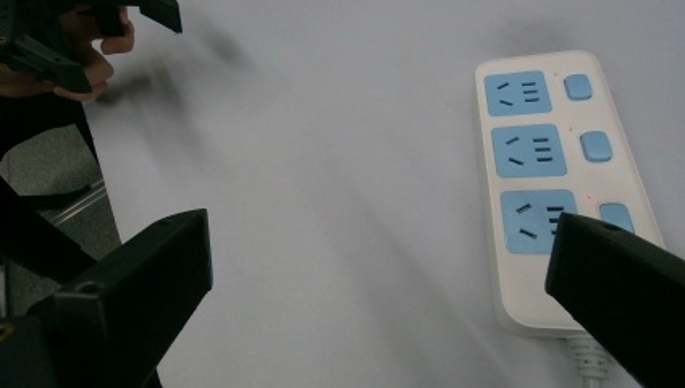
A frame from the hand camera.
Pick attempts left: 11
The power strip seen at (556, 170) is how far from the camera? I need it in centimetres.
18.1

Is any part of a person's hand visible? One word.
Yes

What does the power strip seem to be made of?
It seems to be made of plastic.

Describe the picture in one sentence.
A white power strip with blue sockets and switches lies on a pale tabletop, with black gripper jaws in the foreground and a hand holding a black device at the upper left.

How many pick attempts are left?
There are 11 pick attempts left.

